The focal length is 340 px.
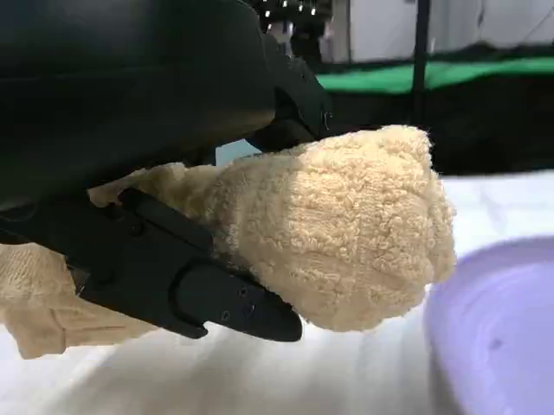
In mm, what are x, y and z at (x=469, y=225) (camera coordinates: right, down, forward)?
(171, 15, 307)

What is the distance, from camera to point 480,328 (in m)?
0.18

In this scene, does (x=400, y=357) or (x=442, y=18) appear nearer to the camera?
(x=400, y=357)

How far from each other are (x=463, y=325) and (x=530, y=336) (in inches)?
1.23

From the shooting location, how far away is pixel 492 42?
1.46 m

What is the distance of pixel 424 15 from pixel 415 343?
675 mm

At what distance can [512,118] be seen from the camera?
67.0cm

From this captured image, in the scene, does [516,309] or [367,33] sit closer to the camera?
[516,309]

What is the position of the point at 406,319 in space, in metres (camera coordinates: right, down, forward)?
(0.075, 0.067, 0.204)

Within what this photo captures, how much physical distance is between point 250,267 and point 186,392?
11.1 centimetres

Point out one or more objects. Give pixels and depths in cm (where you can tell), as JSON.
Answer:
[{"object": "plate", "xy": [493, 337], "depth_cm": 17.3}, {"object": "towel", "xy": [338, 229]}]

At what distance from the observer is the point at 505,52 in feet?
2.98

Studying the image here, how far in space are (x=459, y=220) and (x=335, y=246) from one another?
0.27 metres

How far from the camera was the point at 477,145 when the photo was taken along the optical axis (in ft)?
2.34

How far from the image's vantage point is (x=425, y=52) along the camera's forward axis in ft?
2.23

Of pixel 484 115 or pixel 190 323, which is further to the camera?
pixel 484 115

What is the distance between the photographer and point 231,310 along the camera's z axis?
0.10m

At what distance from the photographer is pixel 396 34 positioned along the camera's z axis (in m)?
1.44
